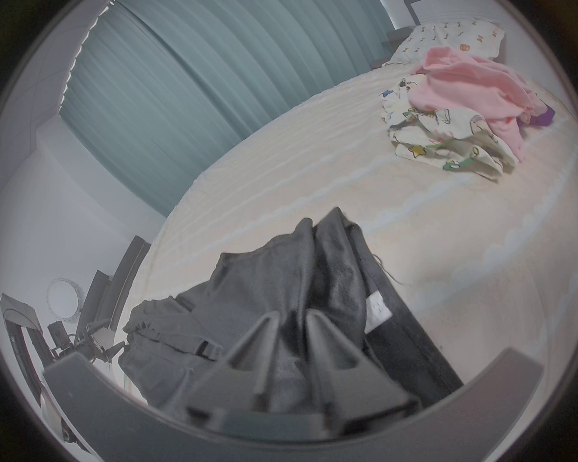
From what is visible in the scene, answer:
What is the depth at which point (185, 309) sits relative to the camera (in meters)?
0.190

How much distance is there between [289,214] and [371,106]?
1.081 ft

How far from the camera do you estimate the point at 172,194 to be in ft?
5.547

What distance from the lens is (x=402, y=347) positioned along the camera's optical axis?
0.066m

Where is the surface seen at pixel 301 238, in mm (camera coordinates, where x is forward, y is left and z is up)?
(137, -10, -6)

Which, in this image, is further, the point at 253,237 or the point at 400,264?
the point at 253,237

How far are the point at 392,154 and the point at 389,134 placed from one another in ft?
0.121

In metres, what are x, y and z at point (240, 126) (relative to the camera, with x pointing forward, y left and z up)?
(1.140, 0.416, 0.889)

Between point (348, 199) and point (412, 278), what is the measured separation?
102 mm

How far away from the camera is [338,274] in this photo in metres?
0.114

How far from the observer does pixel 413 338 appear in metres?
0.065

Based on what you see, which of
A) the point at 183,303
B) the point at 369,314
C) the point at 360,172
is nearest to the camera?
the point at 369,314

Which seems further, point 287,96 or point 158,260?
point 287,96

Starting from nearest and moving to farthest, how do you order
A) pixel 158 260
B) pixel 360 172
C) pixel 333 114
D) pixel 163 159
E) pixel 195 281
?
pixel 360 172
pixel 195 281
pixel 333 114
pixel 158 260
pixel 163 159

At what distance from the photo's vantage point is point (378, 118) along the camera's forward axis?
225mm

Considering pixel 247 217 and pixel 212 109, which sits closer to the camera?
pixel 247 217

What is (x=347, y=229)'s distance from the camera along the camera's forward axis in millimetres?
132

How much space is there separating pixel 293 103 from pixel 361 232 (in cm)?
133.9

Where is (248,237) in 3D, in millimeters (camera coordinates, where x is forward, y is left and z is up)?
(221, 59, -8)

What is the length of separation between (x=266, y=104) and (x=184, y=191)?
137.5cm

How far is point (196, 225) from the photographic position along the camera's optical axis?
1.329ft

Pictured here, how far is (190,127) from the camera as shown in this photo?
1.095m
